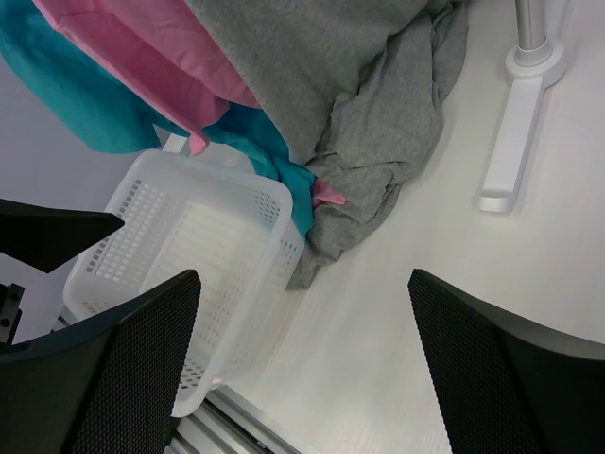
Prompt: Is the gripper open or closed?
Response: The gripper is open, with a wide gap between its two dark fingers.

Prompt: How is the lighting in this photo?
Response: Fairly even and soft

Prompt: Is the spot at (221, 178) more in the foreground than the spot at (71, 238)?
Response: no

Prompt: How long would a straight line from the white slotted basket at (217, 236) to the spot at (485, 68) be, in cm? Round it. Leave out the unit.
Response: 43

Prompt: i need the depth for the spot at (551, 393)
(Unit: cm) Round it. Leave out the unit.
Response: 6

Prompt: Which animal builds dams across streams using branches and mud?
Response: The beaver

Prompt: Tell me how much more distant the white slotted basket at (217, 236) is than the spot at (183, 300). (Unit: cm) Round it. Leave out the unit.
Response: 44

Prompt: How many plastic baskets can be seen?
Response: One

